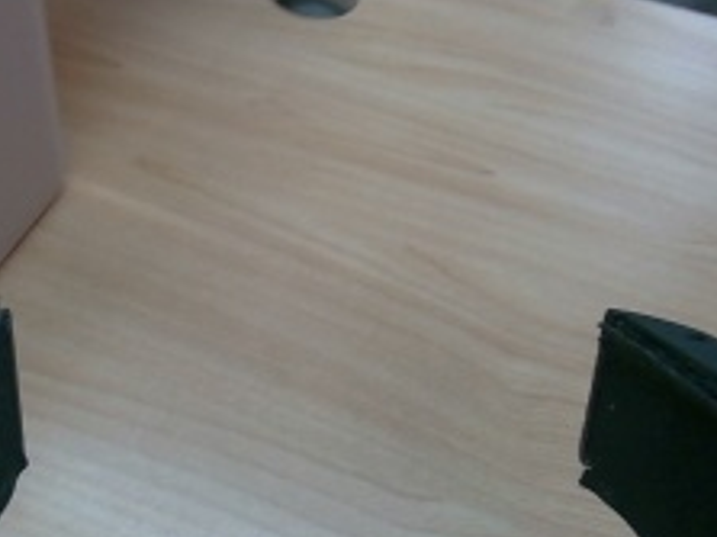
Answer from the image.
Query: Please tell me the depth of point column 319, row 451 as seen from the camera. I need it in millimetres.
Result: 222 mm
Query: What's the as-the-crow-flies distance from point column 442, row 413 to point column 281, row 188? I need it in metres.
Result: 0.11 m
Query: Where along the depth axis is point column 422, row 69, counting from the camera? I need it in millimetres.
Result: 353 mm
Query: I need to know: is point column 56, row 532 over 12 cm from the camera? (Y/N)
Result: Y
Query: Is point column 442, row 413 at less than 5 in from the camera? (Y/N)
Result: N
